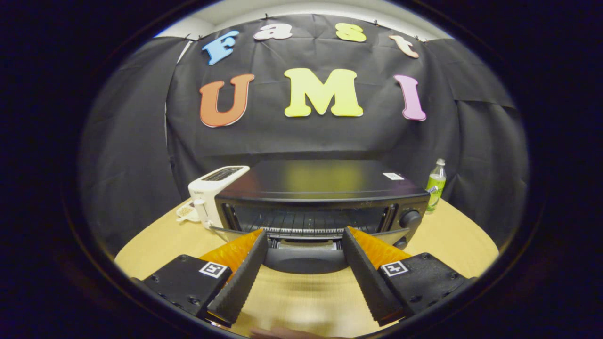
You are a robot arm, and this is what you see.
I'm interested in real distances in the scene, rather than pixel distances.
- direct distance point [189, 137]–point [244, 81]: 44.7 centimeters.
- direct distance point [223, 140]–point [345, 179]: 62.1 centimeters.
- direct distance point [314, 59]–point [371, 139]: 55.7 centimeters.
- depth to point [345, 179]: 26.3 centimeters.
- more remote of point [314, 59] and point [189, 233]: Point [314, 59].
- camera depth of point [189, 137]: 61.8 centimeters.
